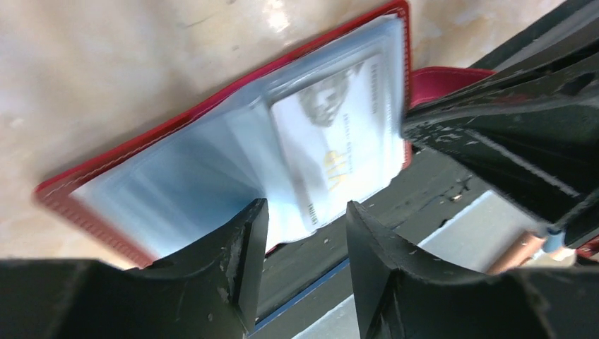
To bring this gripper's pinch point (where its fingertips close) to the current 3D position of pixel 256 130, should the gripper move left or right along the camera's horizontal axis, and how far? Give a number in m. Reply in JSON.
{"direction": "left", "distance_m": 0.019}

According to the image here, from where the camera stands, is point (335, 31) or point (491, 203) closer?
point (335, 31)

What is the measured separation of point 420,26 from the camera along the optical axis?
0.469 feet

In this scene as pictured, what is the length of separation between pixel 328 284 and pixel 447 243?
154 millimetres

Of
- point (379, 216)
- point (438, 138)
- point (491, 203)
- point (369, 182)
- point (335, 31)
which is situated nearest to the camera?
point (335, 31)

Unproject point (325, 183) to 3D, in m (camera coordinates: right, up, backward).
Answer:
(0.011, -0.007, -0.155)

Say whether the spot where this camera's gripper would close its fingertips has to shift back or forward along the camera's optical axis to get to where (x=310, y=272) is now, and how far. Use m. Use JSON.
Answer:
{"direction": "forward", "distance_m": 0.073}

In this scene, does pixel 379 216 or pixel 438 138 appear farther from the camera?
pixel 379 216

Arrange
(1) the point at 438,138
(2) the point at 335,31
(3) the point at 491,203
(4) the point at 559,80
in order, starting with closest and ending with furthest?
(4) the point at 559,80
(2) the point at 335,31
(1) the point at 438,138
(3) the point at 491,203

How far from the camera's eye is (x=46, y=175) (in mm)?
103

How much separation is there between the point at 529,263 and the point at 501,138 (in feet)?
1.73

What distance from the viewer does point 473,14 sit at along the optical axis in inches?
6.10

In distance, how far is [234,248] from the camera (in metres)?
0.09

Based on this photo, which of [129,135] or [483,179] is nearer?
[129,135]

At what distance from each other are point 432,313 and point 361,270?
0.05 meters

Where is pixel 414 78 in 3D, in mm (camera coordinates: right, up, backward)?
(57, 47, -157)

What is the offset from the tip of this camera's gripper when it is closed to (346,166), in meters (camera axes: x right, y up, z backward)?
(0.021, 0.021, -0.007)

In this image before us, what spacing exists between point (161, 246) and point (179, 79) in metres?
0.07

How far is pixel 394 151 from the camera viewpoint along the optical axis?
0.17 metres

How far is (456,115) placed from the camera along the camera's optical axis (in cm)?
13.0

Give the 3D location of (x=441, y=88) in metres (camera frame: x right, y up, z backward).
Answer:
(0.072, 0.043, -0.160)

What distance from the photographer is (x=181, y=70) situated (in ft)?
0.34

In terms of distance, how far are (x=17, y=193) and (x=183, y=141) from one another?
0.06m

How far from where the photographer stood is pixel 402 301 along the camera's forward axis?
2.30 inches

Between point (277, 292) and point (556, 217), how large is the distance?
16.8 cm

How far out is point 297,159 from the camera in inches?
5.41

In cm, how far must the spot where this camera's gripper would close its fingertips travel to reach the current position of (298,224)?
1.8
